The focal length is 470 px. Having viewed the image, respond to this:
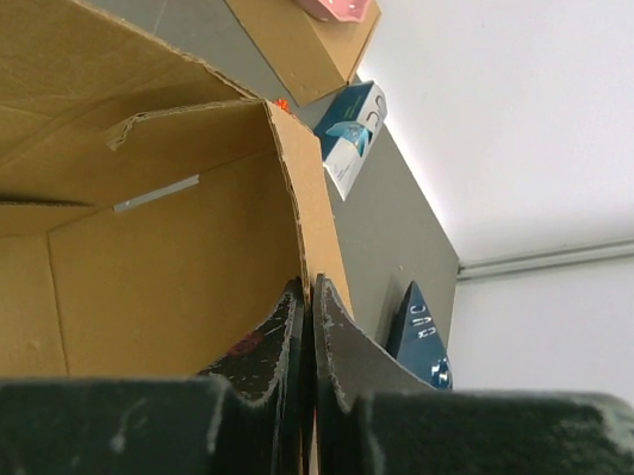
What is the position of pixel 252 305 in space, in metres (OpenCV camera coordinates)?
(-0.026, 0.027, 0.189)

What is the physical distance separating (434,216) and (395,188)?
13.8 cm

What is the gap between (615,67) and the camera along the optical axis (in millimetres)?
560

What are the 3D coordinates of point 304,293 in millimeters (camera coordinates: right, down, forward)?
(-3, 15, 126)

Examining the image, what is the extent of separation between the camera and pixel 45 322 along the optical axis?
9.60 inches

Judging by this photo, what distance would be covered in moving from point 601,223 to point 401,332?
417 millimetres

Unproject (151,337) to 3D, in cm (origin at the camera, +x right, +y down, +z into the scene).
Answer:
(-7.6, 4.6, 21.7)

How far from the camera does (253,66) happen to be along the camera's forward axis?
448mm

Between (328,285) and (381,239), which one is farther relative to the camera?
(381,239)

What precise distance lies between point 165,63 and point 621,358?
69.9 cm

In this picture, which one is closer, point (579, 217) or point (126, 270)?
point (126, 270)

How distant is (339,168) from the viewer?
459 mm

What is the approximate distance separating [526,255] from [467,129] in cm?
27.2

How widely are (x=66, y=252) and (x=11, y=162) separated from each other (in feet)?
0.31

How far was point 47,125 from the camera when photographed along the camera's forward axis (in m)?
0.14

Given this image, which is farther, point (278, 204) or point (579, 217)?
point (579, 217)

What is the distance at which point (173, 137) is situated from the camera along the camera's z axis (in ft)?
0.52

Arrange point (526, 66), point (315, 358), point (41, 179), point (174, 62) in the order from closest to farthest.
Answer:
point (315, 358) < point (174, 62) < point (41, 179) < point (526, 66)

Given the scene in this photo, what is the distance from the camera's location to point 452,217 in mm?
797

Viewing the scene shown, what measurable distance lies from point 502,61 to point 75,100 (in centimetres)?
58.8

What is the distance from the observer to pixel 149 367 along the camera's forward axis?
217 millimetres

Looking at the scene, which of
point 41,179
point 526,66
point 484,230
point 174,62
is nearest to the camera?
point 174,62

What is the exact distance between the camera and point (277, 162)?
0.19 metres
